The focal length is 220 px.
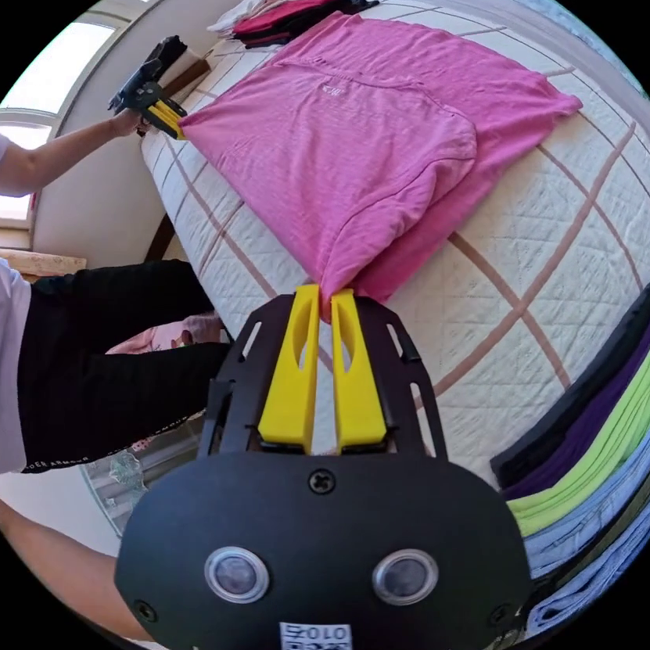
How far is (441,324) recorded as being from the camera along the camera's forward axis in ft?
0.655

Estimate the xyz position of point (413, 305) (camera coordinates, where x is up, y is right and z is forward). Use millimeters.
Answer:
(19, 89, 210)

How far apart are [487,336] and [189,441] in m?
1.341

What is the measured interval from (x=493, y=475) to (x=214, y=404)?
295mm

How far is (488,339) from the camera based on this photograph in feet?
0.595

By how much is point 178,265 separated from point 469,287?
0.661 meters

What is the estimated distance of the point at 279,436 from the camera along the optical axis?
61 mm

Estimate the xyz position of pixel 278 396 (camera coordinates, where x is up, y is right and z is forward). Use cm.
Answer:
(-2.4, -1.6, 7.1)

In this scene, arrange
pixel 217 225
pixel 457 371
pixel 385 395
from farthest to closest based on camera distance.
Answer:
pixel 217 225 → pixel 457 371 → pixel 385 395

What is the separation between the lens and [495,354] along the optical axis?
17.9 centimetres

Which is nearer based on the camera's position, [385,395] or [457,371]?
[385,395]

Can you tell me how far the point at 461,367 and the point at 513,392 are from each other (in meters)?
0.068

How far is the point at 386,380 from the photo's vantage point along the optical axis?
0.249 ft

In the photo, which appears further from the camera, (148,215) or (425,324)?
(148,215)

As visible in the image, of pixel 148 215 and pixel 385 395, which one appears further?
pixel 148 215

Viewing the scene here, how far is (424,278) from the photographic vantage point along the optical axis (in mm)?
205

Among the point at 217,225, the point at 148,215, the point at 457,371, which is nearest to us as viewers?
the point at 457,371

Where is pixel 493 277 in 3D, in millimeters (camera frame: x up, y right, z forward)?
(46, 167, 177)

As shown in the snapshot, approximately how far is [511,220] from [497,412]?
202 millimetres

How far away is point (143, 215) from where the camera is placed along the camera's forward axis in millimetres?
1113

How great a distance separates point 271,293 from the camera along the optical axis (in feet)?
0.913

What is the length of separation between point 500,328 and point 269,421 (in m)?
0.223

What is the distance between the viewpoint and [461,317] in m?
0.192
